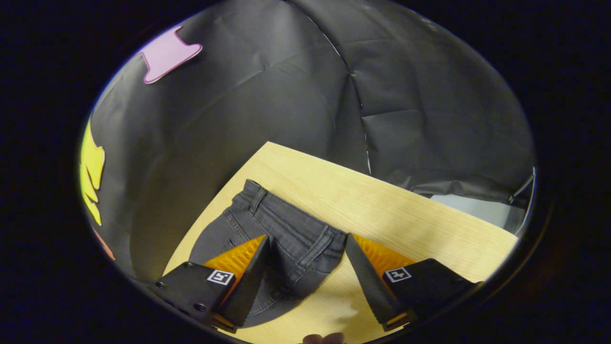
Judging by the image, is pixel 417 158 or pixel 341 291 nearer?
pixel 341 291

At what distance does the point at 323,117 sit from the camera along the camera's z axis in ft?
1.472

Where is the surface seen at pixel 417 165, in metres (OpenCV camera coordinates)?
(0.596, -0.063, 0.676)

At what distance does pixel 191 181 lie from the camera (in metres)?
0.305

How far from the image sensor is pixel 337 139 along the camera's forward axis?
521mm

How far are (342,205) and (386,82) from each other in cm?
54.3

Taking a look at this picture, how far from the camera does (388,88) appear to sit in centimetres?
42.5

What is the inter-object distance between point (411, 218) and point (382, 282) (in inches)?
3.48

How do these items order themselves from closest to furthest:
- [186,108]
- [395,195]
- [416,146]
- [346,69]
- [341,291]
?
[341,291] → [395,195] → [186,108] → [346,69] → [416,146]

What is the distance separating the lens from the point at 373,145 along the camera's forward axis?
2.145 ft

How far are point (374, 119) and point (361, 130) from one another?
0.261 ft

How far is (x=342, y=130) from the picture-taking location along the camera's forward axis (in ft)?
1.707

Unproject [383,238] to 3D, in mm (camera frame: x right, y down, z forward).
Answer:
(74, 68, 125)

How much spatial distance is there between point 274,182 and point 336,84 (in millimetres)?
415

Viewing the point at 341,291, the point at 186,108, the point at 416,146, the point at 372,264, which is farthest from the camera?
the point at 416,146

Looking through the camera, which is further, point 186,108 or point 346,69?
point 346,69

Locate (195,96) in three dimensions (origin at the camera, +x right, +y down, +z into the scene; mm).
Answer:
(-255, -205, 240)

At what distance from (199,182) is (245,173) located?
0.419ft

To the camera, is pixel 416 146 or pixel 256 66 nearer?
pixel 256 66

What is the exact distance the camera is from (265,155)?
1.153ft

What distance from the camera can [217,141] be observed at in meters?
0.319

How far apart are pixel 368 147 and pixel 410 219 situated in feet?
2.016

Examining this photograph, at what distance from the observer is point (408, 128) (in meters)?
0.533
